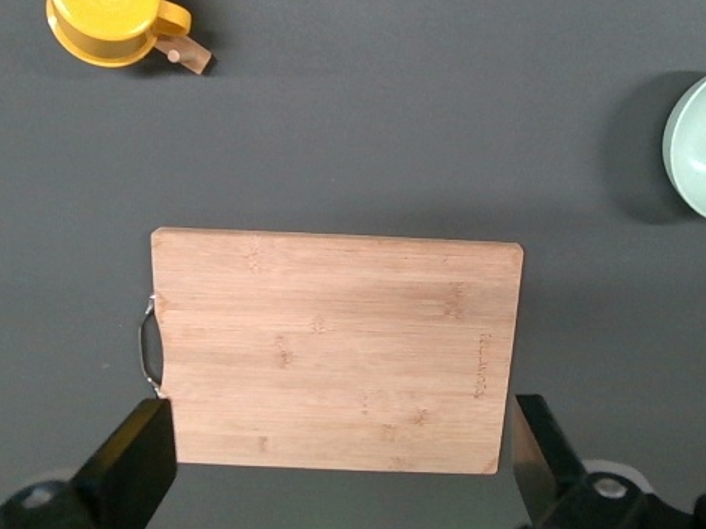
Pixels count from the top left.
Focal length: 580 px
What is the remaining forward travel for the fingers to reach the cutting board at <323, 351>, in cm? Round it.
37 centimetres
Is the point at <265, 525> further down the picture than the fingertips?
yes
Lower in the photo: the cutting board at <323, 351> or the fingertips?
the fingertips
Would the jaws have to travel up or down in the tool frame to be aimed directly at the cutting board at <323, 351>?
down
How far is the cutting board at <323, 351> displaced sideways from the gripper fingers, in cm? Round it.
left: 5 centimetres
